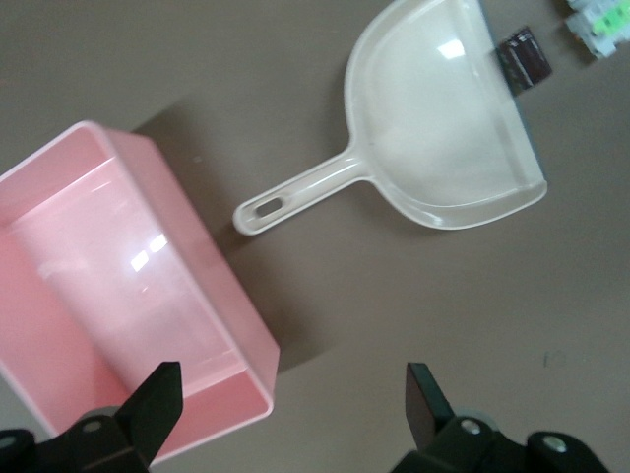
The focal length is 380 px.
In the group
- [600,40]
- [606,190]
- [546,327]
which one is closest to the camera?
[600,40]

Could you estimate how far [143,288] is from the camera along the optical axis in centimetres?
46.6

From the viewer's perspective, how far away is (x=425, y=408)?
0.121 meters

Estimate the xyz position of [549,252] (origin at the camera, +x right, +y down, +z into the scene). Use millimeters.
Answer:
(255, 13, 417)

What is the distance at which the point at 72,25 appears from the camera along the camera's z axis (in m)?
0.400

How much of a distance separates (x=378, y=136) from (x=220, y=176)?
0.179 meters

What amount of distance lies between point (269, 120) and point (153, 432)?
1.121ft

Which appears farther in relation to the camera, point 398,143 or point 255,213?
point 398,143

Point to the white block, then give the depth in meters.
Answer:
(600,26), 0.348 meters

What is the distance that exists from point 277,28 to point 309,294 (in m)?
0.288

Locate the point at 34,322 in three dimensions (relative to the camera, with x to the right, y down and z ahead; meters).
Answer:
(-0.331, 0.096, 0.442)

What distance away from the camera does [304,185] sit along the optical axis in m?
0.349

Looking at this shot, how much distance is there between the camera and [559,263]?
16.50 inches

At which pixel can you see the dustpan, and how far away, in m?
(443, 129), 0.392 m

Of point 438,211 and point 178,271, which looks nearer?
point 438,211

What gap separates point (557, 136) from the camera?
1.277 feet

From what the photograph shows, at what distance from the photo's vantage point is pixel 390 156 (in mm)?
402

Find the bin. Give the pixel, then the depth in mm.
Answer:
[232,296], 417 mm

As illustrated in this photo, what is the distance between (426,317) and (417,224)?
0.112m

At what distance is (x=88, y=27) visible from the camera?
1.308 feet
